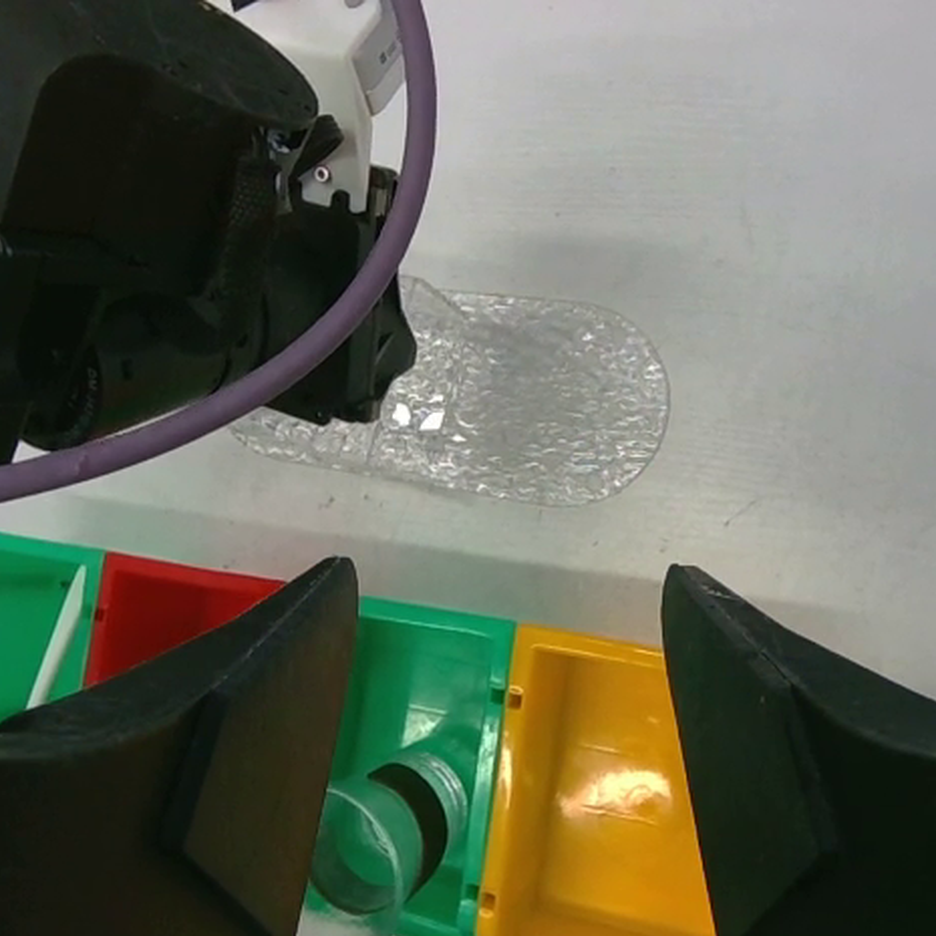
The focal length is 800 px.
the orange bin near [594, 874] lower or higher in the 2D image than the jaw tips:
lower
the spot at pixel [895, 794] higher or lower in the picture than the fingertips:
lower
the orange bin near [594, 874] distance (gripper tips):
32.8 centimeters
